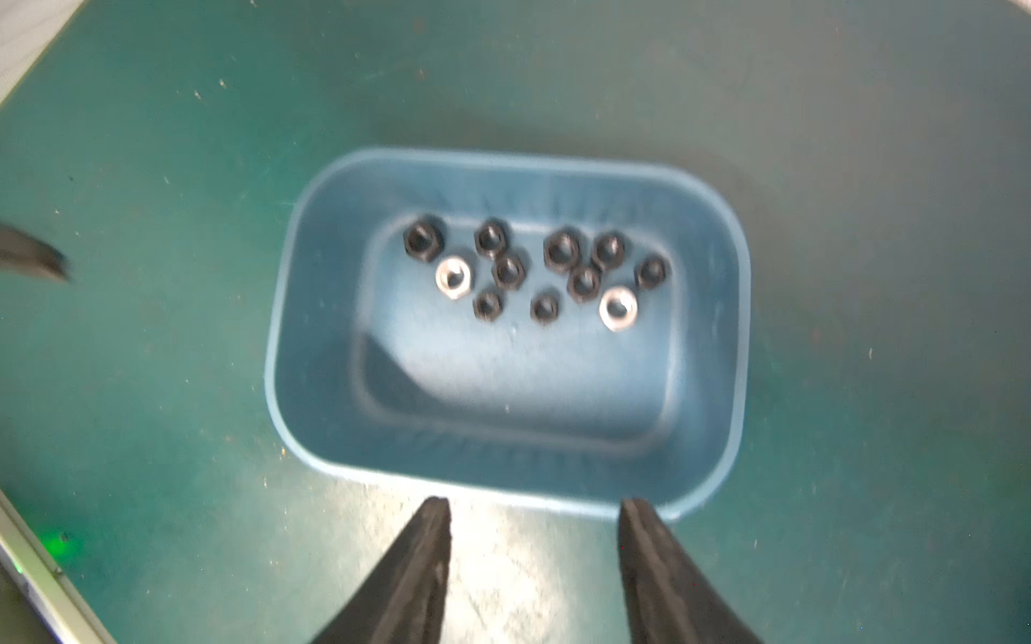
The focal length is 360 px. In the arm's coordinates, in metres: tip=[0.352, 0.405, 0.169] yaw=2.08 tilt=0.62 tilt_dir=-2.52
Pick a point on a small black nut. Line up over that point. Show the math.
Small black nut: at (650, 273)
Where the gripper would land: (543, 433)
Error right in the image ≈ 0.073 m
Error up in the image ≈ 0.099 m
Image right, in the arm's axes = (cos(yaw), sin(yaw)) = (cos(2.08), sin(2.08)) = (-0.487, 0.873)
Image up, in the arm's axes = (-sin(yaw), cos(yaw)) = (-0.873, -0.487)
Move = error right × image right + error up × image up = 0.073 × (-0.487, 0.873) + 0.099 × (-0.873, -0.487) = (-0.122, 0.016) m
New position = tip + move = (0.352, 0.405) + (-0.122, 0.016) = (0.230, 0.421) m
Distance to move = √((-0.122)² + 0.016²) = 0.123 m
Already lined up (within 0.02 m)? 0.123 ≥ 0.02, so no
